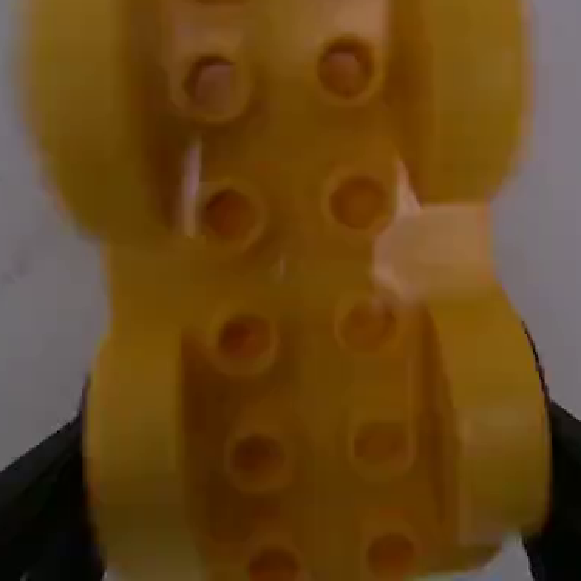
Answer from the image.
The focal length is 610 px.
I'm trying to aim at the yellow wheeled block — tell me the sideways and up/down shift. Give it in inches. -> 0 inches to the left, then 2 inches up
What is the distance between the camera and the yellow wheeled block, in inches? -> 3 inches
